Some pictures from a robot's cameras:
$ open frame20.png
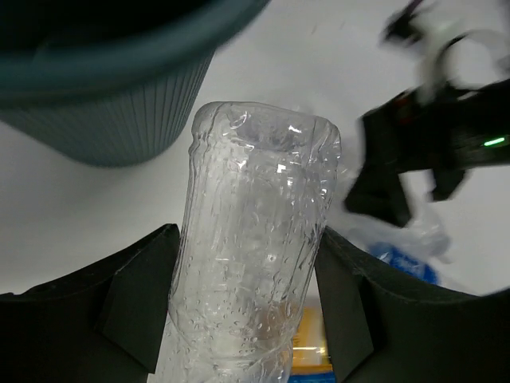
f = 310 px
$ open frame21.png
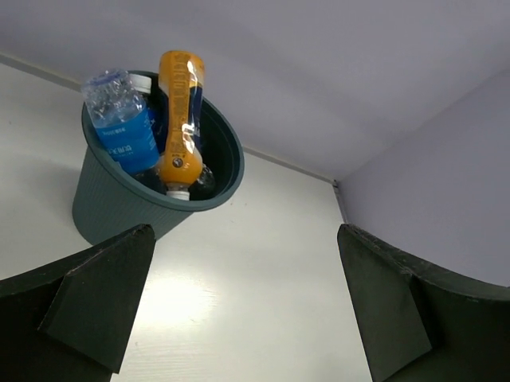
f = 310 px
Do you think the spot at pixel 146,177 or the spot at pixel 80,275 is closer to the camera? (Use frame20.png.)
The spot at pixel 80,275.
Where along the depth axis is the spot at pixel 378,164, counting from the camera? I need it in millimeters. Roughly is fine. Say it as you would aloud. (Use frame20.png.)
Two hundred fifty-two millimetres.
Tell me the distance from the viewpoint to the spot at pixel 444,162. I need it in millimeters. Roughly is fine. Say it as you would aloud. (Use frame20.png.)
Two hundred forty-two millimetres.
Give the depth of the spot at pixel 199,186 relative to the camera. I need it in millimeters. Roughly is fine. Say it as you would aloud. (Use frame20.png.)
One hundred nineteen millimetres.
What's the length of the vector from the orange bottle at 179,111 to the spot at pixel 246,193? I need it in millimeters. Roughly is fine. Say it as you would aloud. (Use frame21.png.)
Four hundred thirty-three millimetres.
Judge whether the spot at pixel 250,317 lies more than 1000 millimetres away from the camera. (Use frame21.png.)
No.
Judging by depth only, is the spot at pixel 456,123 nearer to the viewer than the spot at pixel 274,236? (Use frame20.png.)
No.
